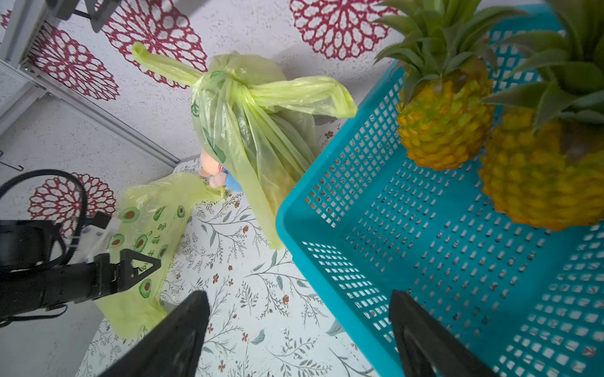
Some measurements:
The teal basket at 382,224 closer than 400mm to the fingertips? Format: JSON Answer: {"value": true}
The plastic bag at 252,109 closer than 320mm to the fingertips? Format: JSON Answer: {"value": true}
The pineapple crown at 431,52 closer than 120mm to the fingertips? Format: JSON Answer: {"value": false}
